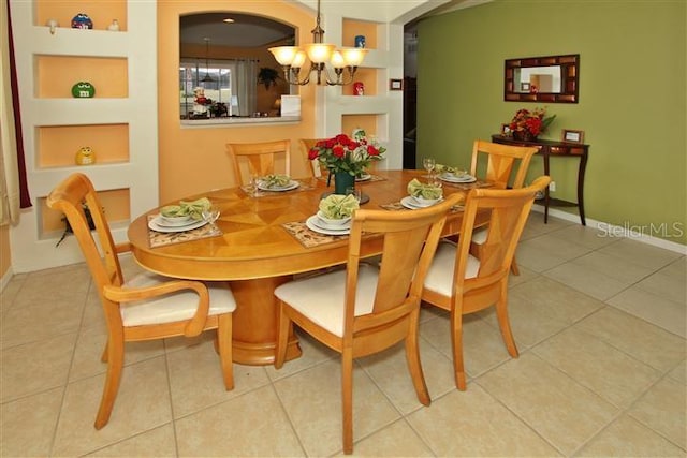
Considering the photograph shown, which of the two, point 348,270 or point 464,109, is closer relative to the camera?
point 348,270

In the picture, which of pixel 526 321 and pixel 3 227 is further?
pixel 3 227

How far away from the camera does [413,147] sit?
25.3 feet

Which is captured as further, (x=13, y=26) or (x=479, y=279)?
(x=13, y=26)

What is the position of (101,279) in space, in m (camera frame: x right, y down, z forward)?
(-0.92, 0.19, 1.70)

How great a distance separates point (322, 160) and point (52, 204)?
1.21 m

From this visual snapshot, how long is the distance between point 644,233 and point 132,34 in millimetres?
4778

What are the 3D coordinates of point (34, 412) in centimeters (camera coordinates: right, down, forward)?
(-131, 78, 189)

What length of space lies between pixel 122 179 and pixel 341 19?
2603mm

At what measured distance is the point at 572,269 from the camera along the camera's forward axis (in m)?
3.49

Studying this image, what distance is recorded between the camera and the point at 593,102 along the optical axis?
175 inches

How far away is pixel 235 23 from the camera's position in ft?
23.4

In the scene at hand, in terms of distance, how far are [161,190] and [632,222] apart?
14.6 feet

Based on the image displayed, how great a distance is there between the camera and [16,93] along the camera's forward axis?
3.02 m

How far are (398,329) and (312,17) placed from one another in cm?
360

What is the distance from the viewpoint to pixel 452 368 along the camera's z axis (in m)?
2.24

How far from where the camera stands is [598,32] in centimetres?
432

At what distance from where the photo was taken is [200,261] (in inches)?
64.7

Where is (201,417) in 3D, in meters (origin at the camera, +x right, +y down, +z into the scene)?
(-0.60, 0.80, 1.88)

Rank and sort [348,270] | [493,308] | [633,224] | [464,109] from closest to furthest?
[348,270], [493,308], [633,224], [464,109]

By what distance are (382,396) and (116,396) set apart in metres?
1.16

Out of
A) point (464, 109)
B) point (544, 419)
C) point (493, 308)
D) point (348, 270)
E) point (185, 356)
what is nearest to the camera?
point (348, 270)

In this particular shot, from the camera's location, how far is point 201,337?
2.48m
